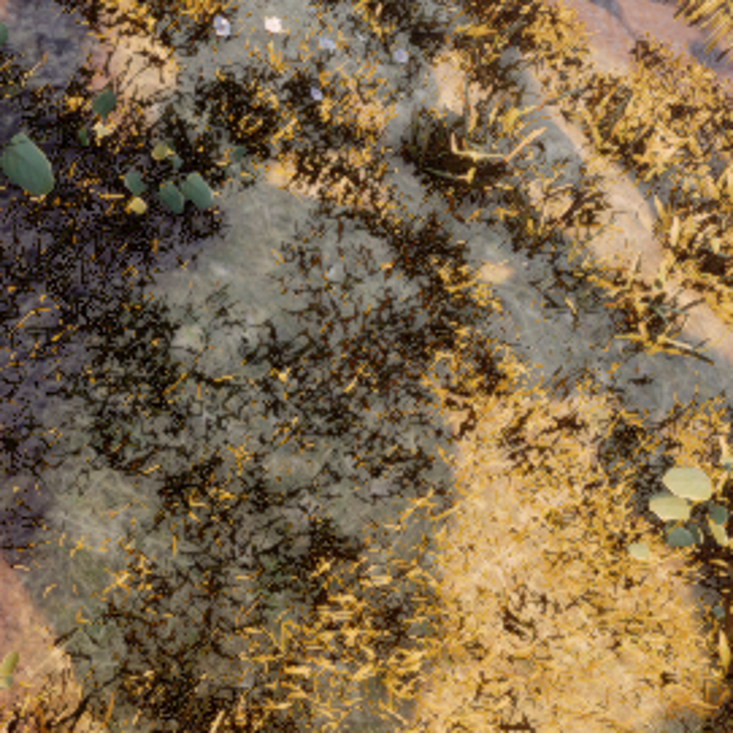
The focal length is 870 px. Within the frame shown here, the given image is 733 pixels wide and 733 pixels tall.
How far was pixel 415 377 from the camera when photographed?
10.4 meters

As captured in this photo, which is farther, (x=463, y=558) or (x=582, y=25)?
(x=582, y=25)

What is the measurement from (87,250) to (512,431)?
5223 millimetres

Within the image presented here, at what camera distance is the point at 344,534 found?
8.94m

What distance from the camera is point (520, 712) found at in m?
8.62

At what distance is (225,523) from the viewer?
27.3ft

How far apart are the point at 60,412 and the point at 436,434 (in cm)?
419

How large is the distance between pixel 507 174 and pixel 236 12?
439cm

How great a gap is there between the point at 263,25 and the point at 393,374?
5936 millimetres

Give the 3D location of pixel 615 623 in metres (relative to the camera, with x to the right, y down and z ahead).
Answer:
(2.48, 2.68, 9.49)

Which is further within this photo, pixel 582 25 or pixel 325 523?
pixel 582 25

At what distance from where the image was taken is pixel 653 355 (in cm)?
1295

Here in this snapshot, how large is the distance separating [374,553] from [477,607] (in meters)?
1.17

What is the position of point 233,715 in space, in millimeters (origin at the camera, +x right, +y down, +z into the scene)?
(-1192, 3058, 7408)

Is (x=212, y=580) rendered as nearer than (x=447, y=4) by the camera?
Yes

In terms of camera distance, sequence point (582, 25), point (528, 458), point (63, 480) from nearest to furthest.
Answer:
1. point (63, 480)
2. point (528, 458)
3. point (582, 25)

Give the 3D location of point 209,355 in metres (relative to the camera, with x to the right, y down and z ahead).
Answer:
(-1.74, -0.11, 9.21)

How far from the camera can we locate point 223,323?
946cm

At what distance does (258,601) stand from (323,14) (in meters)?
9.68

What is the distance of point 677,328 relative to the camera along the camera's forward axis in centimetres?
1361

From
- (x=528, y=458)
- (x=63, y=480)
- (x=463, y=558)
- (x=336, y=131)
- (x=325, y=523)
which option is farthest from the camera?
(x=336, y=131)

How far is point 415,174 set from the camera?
1251 cm

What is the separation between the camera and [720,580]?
10.7 meters
